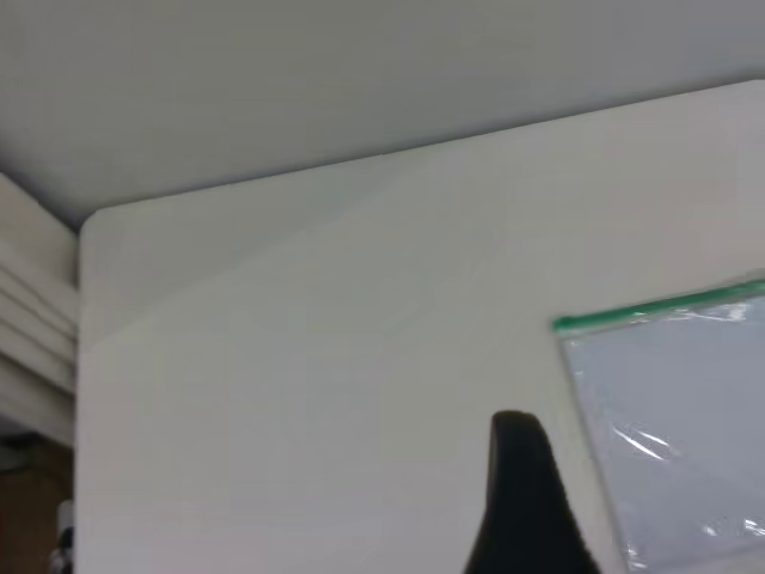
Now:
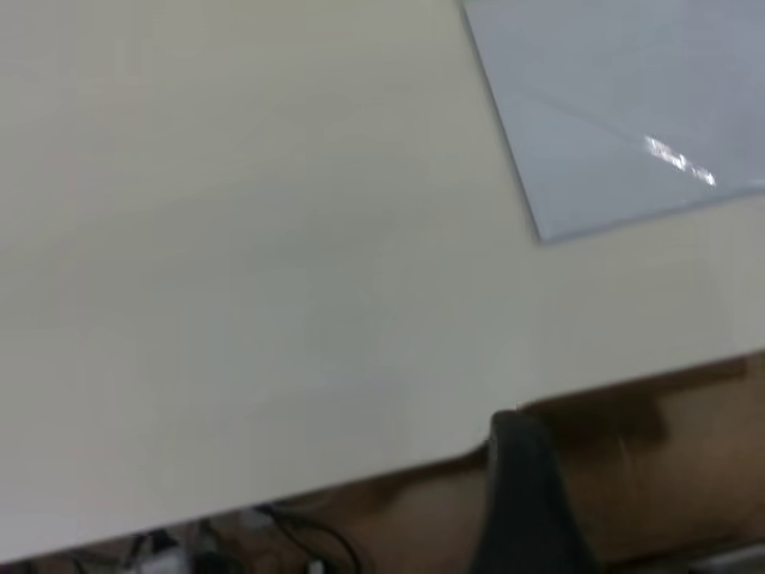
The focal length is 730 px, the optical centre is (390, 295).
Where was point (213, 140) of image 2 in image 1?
[359, 469]
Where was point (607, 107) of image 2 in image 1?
[694, 453]
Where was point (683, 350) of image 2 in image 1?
out of view
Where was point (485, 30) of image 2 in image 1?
[585, 376]
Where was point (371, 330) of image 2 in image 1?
out of view
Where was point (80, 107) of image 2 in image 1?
[255, 436]
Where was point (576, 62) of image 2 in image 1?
[665, 410]
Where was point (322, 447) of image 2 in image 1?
out of view
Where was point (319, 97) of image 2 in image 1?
[446, 432]
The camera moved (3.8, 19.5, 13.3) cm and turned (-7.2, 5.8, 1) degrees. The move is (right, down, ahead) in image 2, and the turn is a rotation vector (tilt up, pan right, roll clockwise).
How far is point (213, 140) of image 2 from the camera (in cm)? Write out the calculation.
In image 1: (359, 469)
Lens distortion: small
Without the rotation = (359, 469) rotated by (7.2, -5.8, -1) degrees = (288, 377)
Parallax in y = 377 - 140 = 237 px
Pixels from centre = 377 - 295 = 82 px
Depth = (focal length × move down - pixels from centre × move ahead) / parallax = (730 × 19.5 - 82 × 13.3) / 237 = (14235 - 1090.6) / 237 = 13144.4 / 237 = 55.5 cm
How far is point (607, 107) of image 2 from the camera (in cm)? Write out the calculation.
In image 1: (694, 453)
Lens distortion: small
Without the rotation = (694, 453) rotated by (7.2, -5.8, -1) degrees = (608, 351)
Parallax in y = 351 - 107 = 244 px
Pixels from centre = 351 - 295 = 56 px
Depth = (focal length × move down - pixels from centre × move ahead) / parallax = (730 × 19.5 - 56 × 13.3) / 244 = (14235 - 744.8) / 244 = 13490.2 / 244 = 55.3 cm
